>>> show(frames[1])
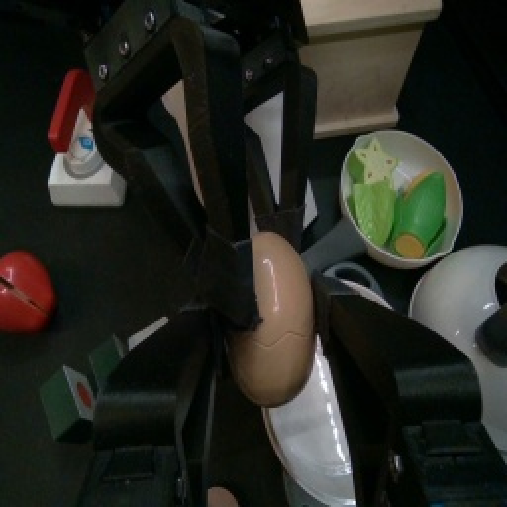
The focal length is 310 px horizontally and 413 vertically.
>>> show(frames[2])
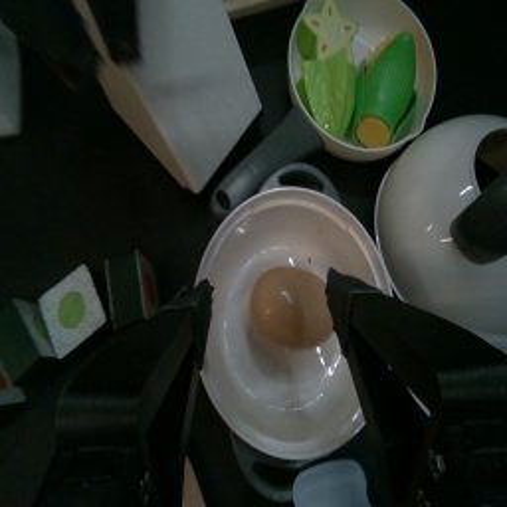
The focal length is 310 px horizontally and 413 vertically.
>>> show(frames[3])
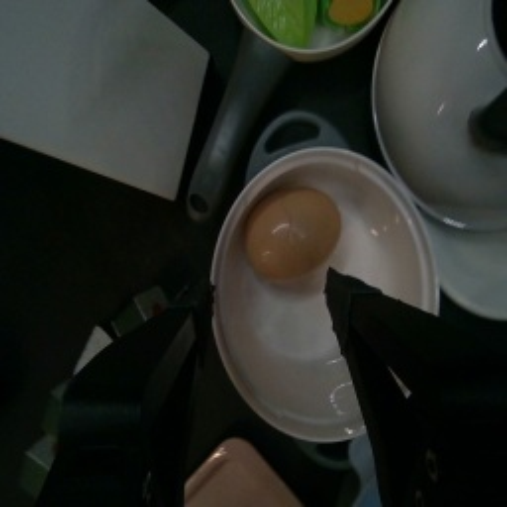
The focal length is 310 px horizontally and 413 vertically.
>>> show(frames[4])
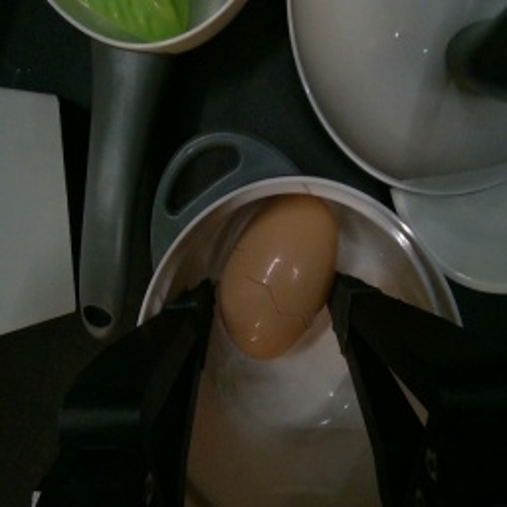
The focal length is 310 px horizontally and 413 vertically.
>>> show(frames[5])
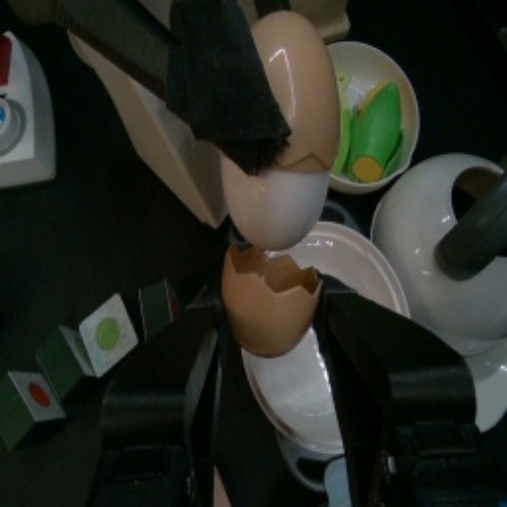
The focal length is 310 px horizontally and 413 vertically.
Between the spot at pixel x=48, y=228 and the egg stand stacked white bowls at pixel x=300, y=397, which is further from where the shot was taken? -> The spot at pixel x=48, y=228
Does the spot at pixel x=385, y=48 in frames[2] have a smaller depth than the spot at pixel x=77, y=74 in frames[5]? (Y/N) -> Y
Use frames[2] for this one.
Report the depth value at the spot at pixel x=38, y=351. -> 189 millimetres
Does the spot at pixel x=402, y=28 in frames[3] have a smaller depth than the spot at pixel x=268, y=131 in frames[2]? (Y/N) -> Y
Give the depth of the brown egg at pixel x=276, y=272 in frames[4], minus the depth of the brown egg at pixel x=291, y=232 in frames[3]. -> -61 millimetres
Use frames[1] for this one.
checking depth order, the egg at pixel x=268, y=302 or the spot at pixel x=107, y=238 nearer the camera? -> The egg at pixel x=268, y=302
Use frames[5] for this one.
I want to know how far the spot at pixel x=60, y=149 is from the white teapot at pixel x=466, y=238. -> 343 millimetres
